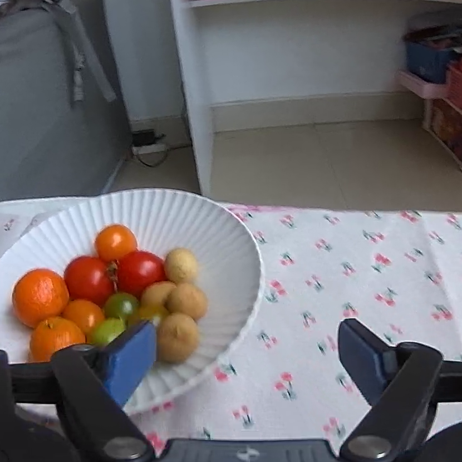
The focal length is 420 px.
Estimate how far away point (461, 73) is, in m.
0.90
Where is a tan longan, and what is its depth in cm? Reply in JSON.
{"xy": [177, 333], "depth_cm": 21.7}
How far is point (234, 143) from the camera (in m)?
1.25
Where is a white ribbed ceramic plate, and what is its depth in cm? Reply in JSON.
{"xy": [167, 220], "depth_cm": 33.1}
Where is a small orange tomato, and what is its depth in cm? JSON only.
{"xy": [115, 240], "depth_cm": 29.5}
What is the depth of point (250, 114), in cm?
129.5
